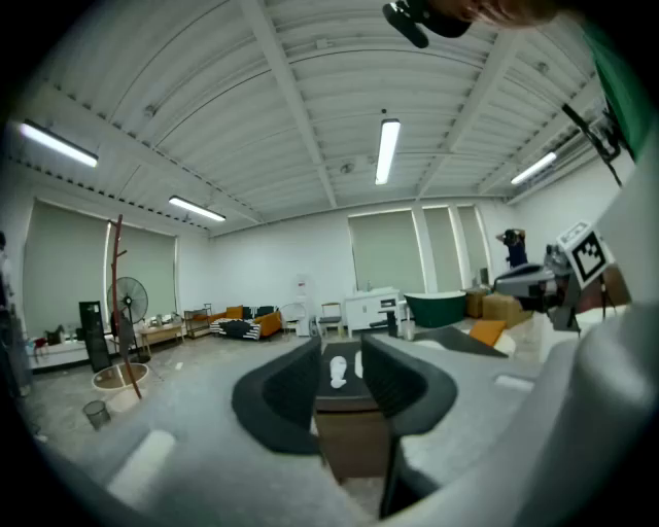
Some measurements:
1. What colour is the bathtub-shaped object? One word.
Green
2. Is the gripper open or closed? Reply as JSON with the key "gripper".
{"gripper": "open"}
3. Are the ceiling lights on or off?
The ceiling lights are on.
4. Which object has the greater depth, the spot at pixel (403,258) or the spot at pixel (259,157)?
the spot at pixel (403,258)
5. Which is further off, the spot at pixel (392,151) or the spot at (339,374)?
the spot at pixel (392,151)
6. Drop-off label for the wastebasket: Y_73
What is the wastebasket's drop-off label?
The wastebasket's drop-off label is Y_73.
